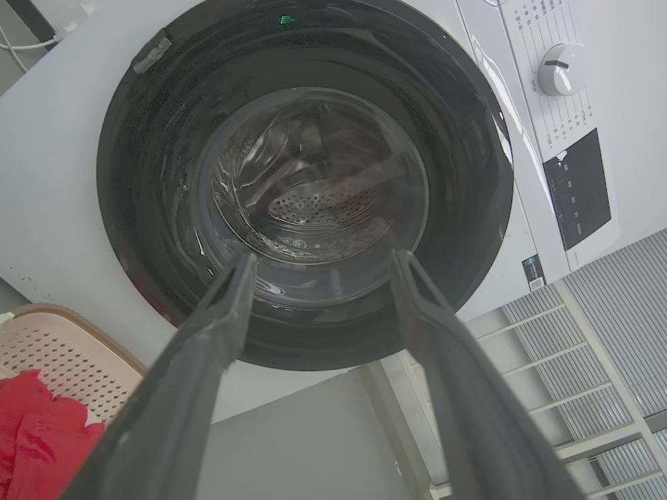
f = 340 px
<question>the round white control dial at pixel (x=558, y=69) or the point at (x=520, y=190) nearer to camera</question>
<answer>the round white control dial at pixel (x=558, y=69)</answer>
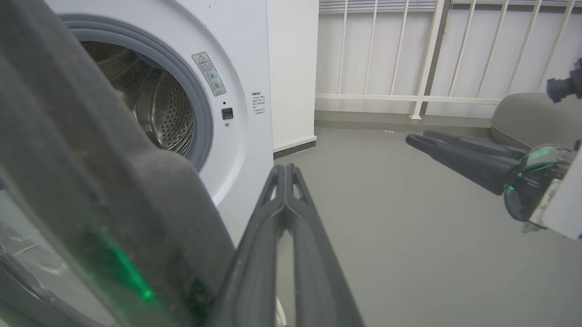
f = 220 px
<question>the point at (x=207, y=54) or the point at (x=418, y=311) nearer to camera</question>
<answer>the point at (x=207, y=54)</answer>
